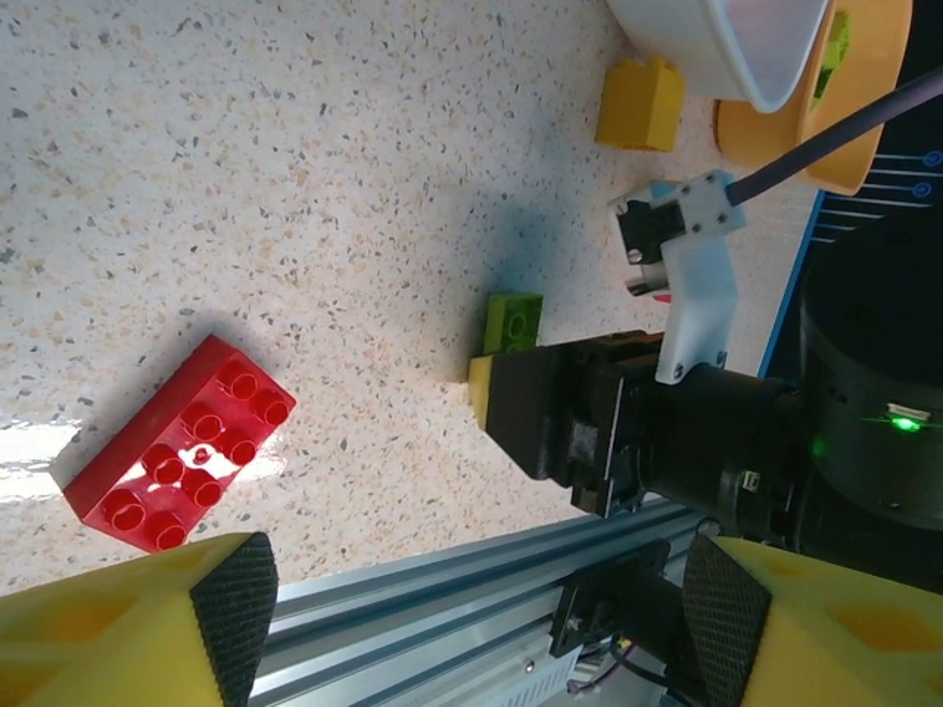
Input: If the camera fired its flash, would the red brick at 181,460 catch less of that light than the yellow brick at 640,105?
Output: no
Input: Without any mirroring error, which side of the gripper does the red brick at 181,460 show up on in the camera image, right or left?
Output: left
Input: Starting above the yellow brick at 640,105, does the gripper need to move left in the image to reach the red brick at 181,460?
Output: yes
